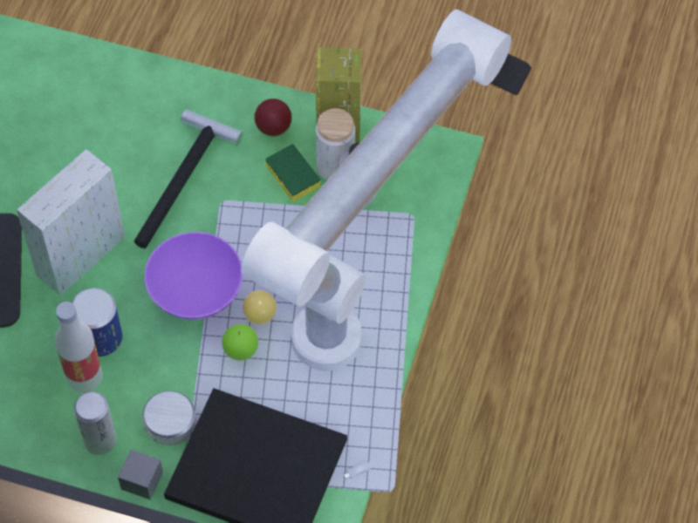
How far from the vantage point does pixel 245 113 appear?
3.28 metres

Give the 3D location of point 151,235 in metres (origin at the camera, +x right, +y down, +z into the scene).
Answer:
(-0.337, -0.044, 3.133)

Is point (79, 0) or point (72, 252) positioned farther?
point (79, 0)

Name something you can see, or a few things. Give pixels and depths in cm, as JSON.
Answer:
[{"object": "sponge", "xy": [292, 173], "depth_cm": 318.9}, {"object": "ball", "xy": [259, 307], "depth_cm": 302.3}]

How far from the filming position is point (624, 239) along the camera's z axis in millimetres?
4152

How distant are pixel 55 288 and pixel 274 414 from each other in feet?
1.45

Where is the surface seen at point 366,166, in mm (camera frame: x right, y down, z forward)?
(25, -141, 2720)

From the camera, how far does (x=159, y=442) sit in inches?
116.13

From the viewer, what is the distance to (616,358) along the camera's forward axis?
400.4 centimetres

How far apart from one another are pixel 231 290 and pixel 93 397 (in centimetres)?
33.8

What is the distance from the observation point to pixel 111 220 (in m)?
3.07

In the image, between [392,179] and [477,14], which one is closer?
[392,179]

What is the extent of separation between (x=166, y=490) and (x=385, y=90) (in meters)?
1.69

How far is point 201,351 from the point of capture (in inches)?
119.76

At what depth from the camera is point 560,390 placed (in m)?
3.97

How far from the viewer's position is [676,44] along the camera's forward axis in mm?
4419

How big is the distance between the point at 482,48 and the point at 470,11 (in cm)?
162.8

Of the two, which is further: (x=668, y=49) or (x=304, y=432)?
(x=668, y=49)
